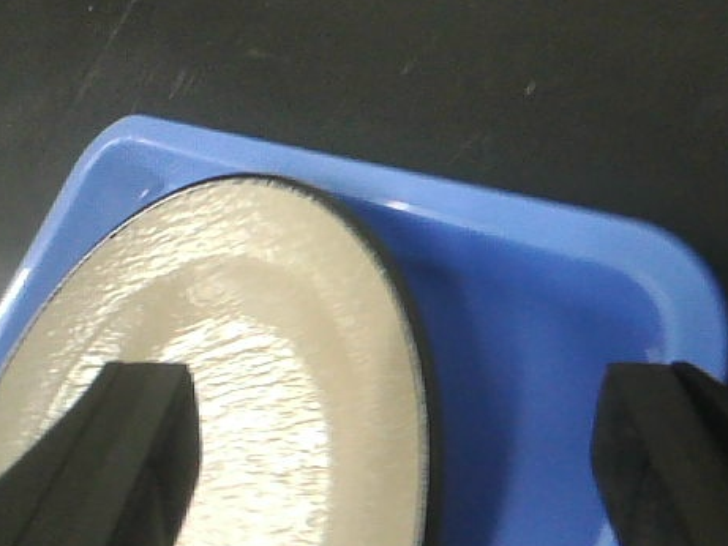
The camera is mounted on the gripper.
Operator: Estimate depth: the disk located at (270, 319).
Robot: Somewhere near 10.9 inches.
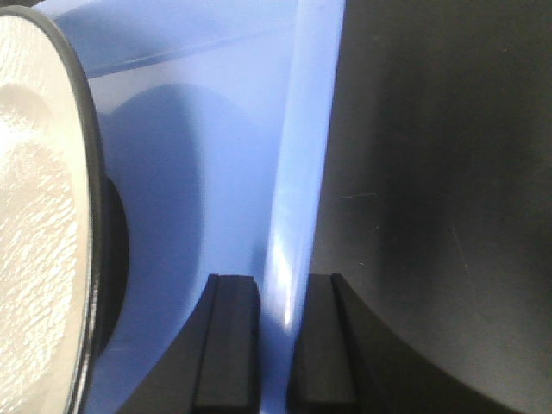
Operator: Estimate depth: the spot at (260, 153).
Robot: Somewhere near 6.3 inches.
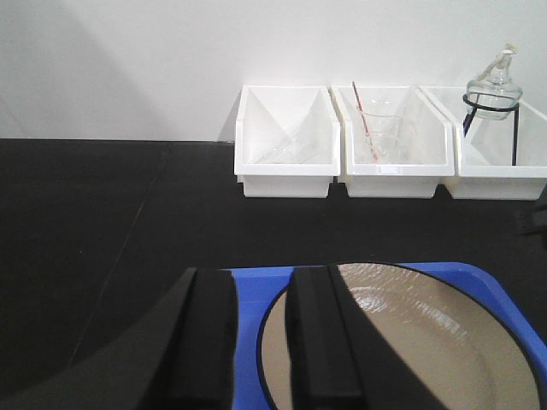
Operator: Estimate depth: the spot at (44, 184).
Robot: Somewhere near 26.7 inches.
